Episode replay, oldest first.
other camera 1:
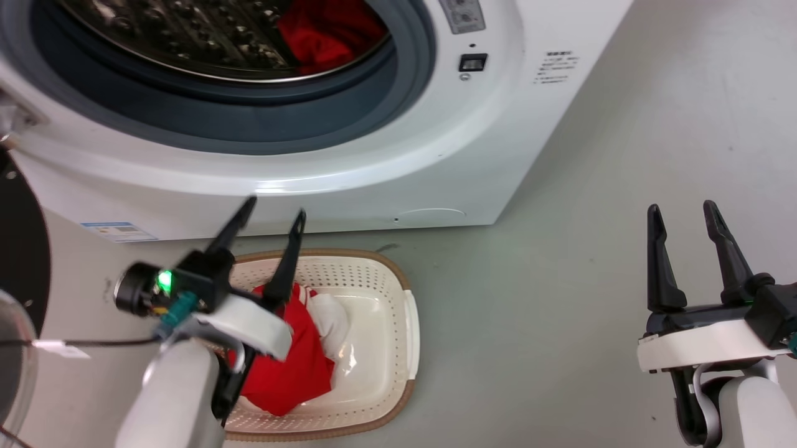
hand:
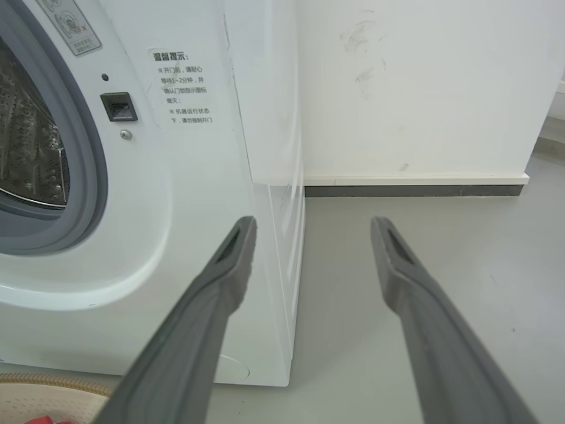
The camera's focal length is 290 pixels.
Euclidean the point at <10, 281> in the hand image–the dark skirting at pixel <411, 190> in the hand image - 933 mm.
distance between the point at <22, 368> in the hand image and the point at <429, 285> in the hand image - 791 mm.
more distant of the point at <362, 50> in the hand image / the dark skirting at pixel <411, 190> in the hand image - The dark skirting at pixel <411, 190> in the hand image.
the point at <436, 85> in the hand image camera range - 716 mm.
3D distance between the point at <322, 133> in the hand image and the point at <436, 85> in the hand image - 327 mm.
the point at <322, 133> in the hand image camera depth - 842 mm.
